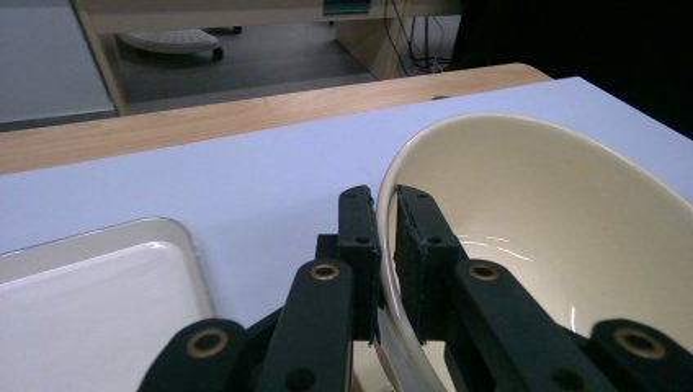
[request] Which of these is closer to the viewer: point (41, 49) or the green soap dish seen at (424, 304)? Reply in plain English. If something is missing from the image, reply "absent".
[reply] absent
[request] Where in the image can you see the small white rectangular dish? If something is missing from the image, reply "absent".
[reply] (98, 301)
